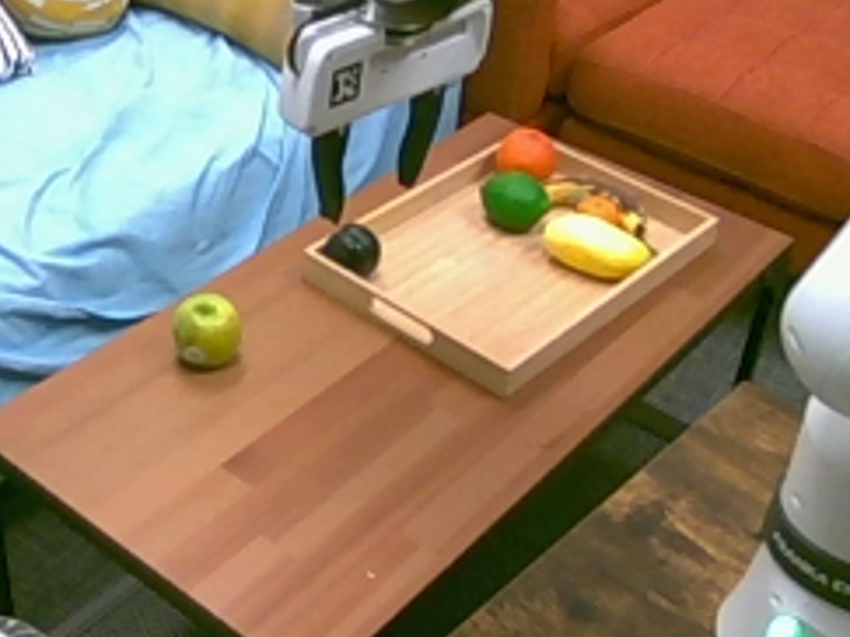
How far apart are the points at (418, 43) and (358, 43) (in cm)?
7.3
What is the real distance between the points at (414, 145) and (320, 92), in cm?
16.0
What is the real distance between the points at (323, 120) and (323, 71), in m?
0.04
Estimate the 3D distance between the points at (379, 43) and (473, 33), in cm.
11.2
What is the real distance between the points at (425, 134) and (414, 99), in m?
0.03
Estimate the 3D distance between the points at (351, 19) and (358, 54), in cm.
2.6
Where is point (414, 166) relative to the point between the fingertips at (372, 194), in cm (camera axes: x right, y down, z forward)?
3.5, -2.4, 0.7
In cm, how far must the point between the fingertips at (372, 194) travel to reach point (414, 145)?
5.3
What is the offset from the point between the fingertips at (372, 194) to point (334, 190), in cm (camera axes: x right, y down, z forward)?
-3.5, 0.0, -4.8
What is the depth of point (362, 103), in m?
1.06
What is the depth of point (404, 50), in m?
1.07
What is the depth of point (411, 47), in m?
1.07
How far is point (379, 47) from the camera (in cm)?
104.4
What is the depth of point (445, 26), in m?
1.09
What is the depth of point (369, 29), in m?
1.02
